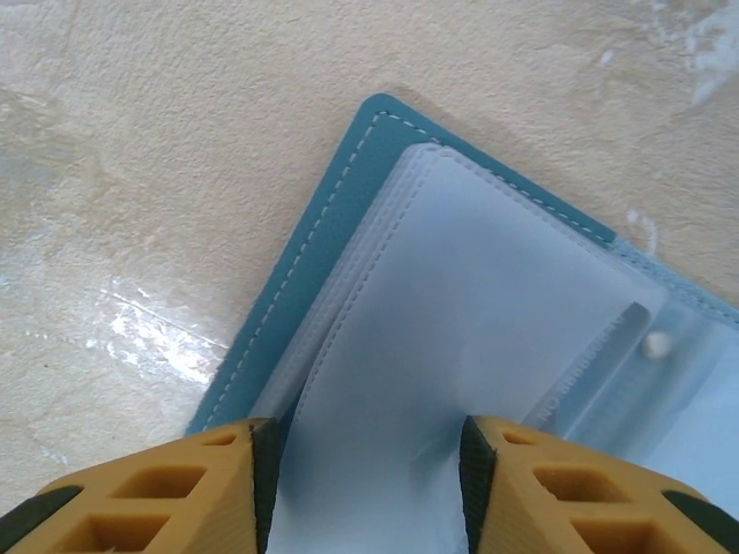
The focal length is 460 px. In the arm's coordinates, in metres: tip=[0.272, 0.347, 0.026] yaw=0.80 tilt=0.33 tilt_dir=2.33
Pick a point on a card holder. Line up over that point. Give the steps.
Card holder: pixel (312, 264)
Going straight down, the gripper lands at: (369, 428)
Error right in the image ≈ -0.012 m
Error up in the image ≈ 0.036 m
Image right, in the arm's axes = (cos(yaw), sin(yaw)) = (cos(0.80), sin(0.80)) = (0.697, 0.717)
Image up, in the arm's axes = (-sin(yaw), cos(yaw)) = (-0.717, 0.697)
Move = error right · image right + error up · image up = -0.012 · (0.697, 0.717) + 0.036 · (-0.717, 0.697) = (-0.034, 0.016) m
Target = tip + move = (0.272, 0.347) + (-0.034, 0.016) = (0.238, 0.363) m
Distance to move = √((-0.034)² + 0.016²) = 0.038 m
Lined up before the move (within 0.02 m)? 0.038 ≥ 0.02, so no
